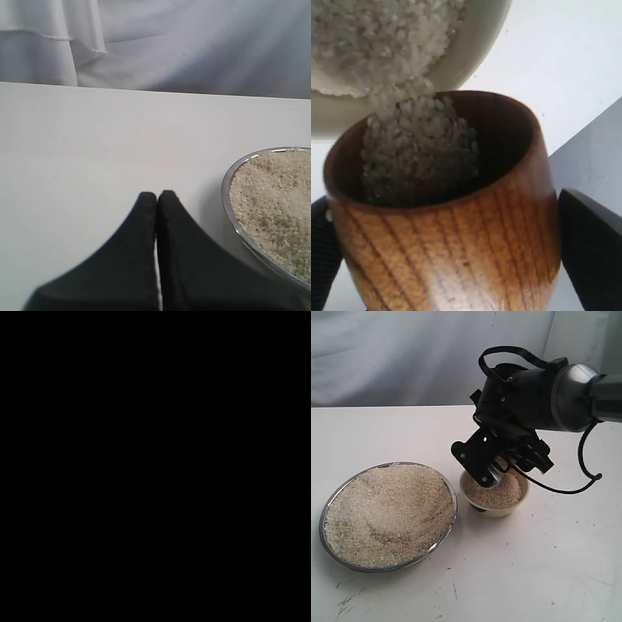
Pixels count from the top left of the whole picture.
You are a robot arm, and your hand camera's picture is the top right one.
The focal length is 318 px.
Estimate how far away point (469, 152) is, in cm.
12.4
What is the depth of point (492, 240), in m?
0.078
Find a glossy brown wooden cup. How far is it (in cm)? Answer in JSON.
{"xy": [455, 240], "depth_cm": 7.5}
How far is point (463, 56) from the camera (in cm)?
15.0
